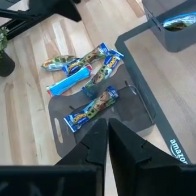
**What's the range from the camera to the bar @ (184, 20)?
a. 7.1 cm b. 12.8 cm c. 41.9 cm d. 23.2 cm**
c

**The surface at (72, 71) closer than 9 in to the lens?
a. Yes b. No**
b

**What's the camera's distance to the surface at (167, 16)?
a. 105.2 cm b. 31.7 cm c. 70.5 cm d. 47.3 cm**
d

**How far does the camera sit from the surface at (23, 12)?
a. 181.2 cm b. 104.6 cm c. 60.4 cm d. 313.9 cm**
c

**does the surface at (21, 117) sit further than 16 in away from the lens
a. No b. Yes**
b

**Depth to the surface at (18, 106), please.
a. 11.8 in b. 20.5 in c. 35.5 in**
b

